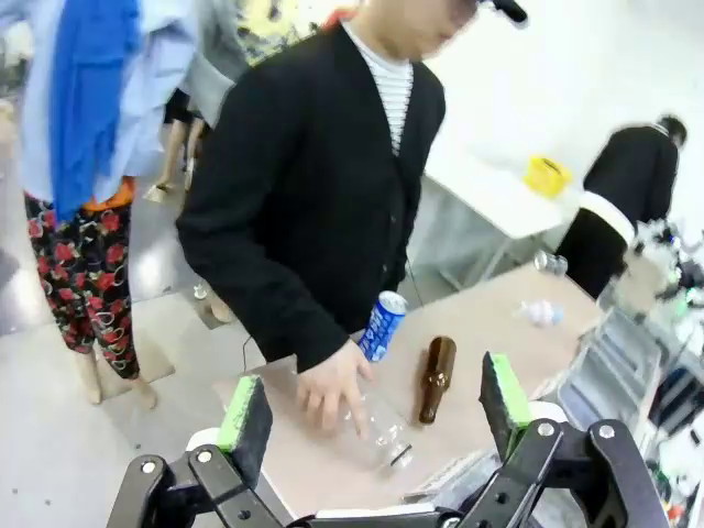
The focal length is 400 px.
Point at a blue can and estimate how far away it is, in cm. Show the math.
Location: (382, 326)
Opposite edges: (368, 320), (394, 332)
Apparent size = √((394 - 368)² + (332 - 320)²) = 29 px
True size ≈ 4.8 cm
Depth = focal length × true size / apparent size = 400 × 4.8 / 29 = 66.2 cm
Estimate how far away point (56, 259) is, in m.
0.822
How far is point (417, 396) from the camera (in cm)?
67.0
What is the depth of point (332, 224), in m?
0.625
